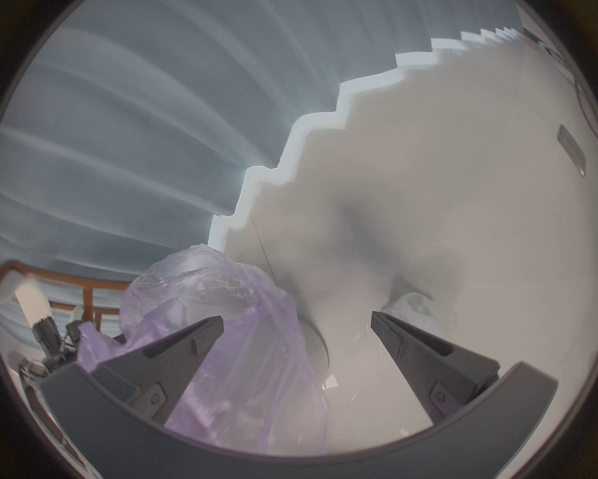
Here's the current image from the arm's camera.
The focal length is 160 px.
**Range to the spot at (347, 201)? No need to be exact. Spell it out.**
Thirty-one centimetres.

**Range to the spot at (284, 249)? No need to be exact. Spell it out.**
Thirty-seven centimetres.

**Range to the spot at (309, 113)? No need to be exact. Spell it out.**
Thirty-nine centimetres.

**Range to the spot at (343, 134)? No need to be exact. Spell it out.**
Thirty-five centimetres.

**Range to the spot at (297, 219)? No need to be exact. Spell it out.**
Thirty-seven centimetres.

